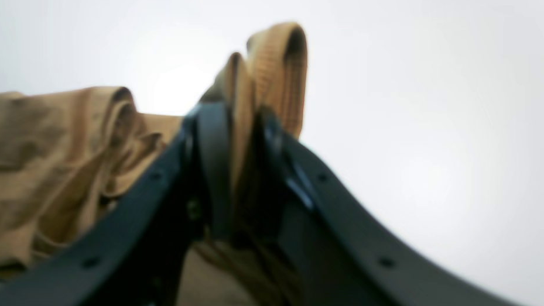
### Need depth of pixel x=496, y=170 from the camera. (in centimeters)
Looking through the camera, pixel x=496, y=170 is about 22.0 centimeters away.

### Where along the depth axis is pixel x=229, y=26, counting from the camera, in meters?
Pixel x=229, y=26 has a depth from the camera of 0.302 meters.

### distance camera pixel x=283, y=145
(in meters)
From the lens, pixel x=283, y=145 is about 0.094 meters away.

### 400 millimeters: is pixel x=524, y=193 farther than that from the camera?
no

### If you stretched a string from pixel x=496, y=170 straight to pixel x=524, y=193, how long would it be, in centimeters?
As the crow flies, pixel x=496, y=170 to pixel x=524, y=193 is 2.0 centimeters.

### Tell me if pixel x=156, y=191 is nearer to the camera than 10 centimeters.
yes

